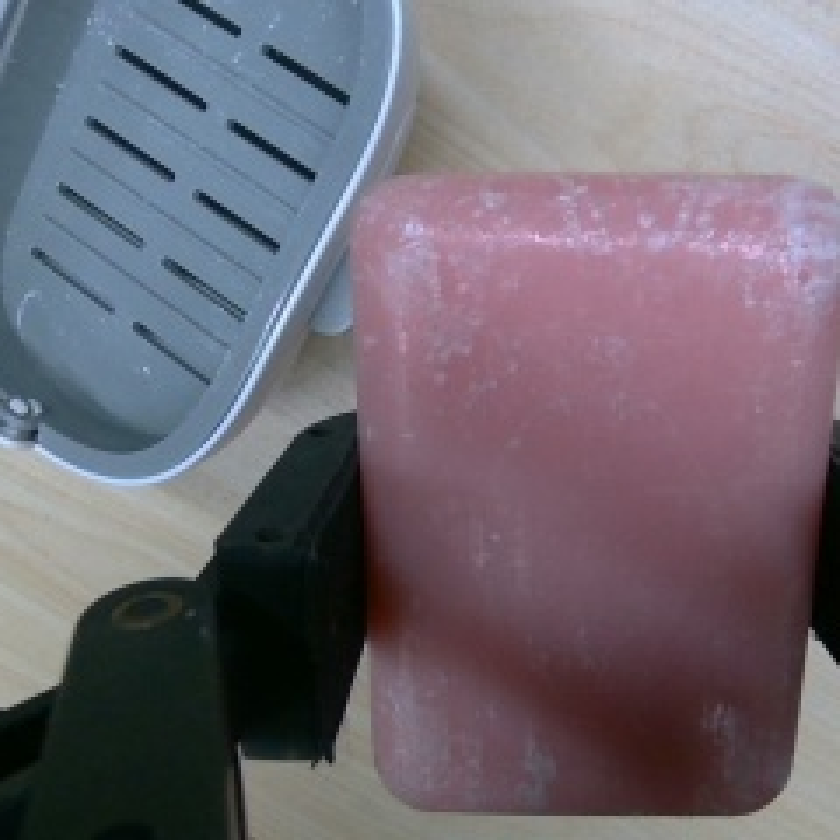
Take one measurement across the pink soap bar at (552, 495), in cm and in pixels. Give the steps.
Actual size ≈ 4.9 cm
Edges: (365, 495), (820, 495)
Size in the image = 820 − 365 = 455 px
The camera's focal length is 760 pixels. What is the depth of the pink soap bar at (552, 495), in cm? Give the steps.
Depth = focal length × actual size / size in the image = 760 × 4.9 / 455 = 8.2 cm
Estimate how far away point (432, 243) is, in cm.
7.4
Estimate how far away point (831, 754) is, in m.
0.235
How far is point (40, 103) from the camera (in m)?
0.163
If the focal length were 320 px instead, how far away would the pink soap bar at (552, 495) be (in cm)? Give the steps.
Depth = focal length × actual size / size in the image = 320 × 4.9 / 455 = 3.4 cm
